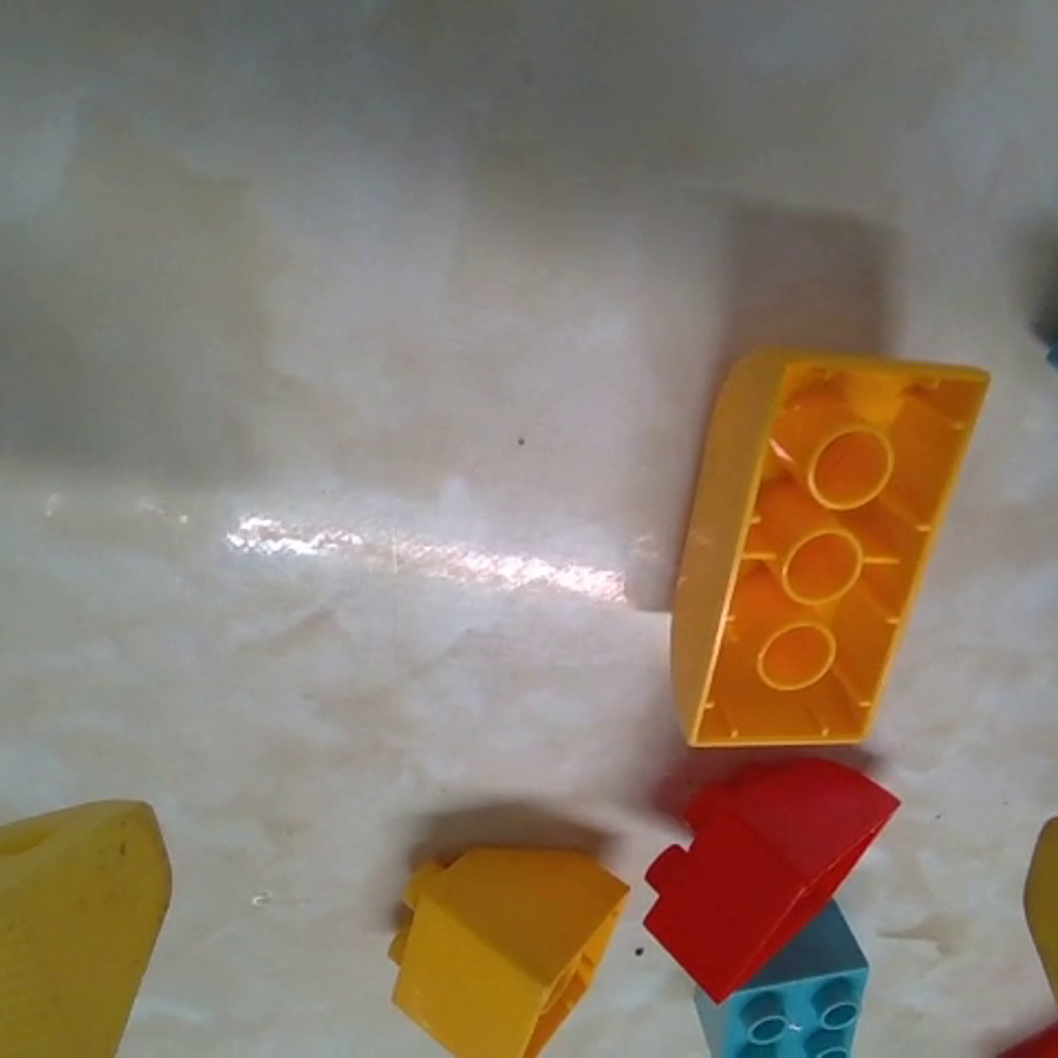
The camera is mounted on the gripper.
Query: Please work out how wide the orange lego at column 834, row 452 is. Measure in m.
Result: 0.036 m.
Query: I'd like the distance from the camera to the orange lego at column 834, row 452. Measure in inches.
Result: 4.8 in.
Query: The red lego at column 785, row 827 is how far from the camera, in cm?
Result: 15.1 cm.
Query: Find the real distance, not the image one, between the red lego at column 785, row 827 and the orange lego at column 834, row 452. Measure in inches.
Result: 2.7 in.
